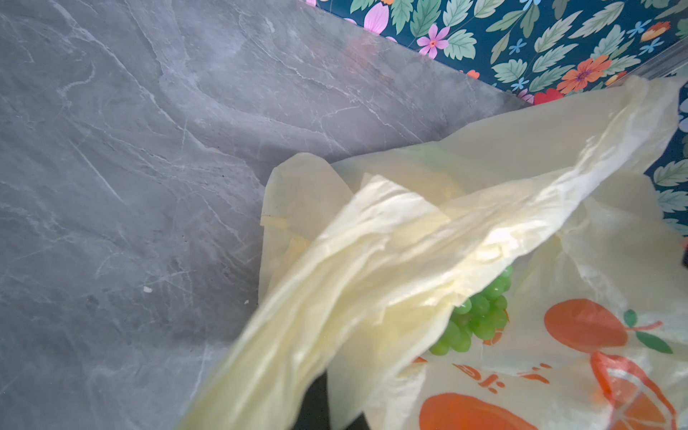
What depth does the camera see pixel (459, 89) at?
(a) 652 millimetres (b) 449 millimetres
b
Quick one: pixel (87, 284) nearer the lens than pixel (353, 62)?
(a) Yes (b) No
a
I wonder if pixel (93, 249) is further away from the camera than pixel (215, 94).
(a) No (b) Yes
a
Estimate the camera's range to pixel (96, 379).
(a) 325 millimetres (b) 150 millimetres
b
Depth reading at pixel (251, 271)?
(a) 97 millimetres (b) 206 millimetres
b
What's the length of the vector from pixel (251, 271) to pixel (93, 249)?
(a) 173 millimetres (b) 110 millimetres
b
